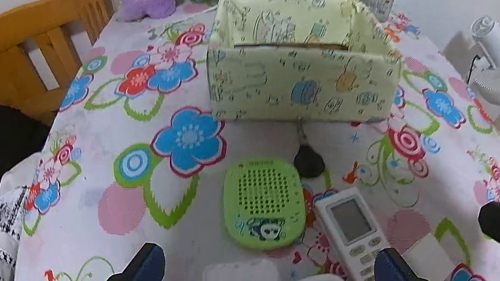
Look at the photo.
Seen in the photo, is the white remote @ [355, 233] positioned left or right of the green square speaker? right
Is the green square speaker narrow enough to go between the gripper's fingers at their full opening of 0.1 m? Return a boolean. true
